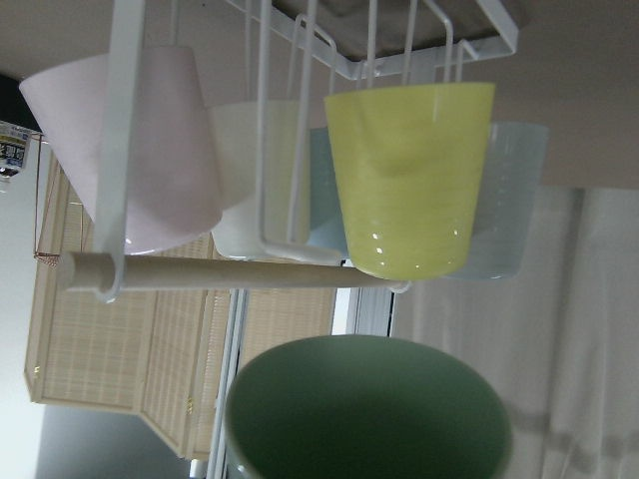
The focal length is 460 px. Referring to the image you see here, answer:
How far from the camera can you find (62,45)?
0.41 m

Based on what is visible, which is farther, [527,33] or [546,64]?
[546,64]

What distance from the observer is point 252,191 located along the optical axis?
249 mm

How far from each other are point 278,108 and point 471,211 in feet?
0.37

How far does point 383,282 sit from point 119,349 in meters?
1.01

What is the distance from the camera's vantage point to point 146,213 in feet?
0.69

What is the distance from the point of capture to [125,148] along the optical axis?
16.5 centimetres

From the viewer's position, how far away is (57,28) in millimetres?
373

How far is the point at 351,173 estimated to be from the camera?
0.22 m

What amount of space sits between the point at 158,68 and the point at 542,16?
0.705 feet

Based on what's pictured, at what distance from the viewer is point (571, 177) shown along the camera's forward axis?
1.933ft

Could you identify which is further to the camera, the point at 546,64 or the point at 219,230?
the point at 546,64

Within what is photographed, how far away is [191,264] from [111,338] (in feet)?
3.48

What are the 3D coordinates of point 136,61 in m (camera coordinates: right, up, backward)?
(-0.066, 0.066, -0.168)

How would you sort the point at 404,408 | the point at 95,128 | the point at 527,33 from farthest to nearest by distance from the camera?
1. the point at 527,33
2. the point at 404,408
3. the point at 95,128

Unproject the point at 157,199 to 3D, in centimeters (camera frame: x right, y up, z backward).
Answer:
(-7.3, 1.9, -20.8)

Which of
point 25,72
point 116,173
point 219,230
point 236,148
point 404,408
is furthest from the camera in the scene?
point 25,72

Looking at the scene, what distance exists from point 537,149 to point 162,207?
7.93 inches

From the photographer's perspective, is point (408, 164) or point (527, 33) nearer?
point (408, 164)

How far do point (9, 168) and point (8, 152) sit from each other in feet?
0.08

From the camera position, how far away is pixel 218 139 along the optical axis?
0.784ft

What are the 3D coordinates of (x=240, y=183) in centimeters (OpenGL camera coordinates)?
(-4.3, 3.2, -24.7)

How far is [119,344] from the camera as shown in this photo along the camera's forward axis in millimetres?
1127
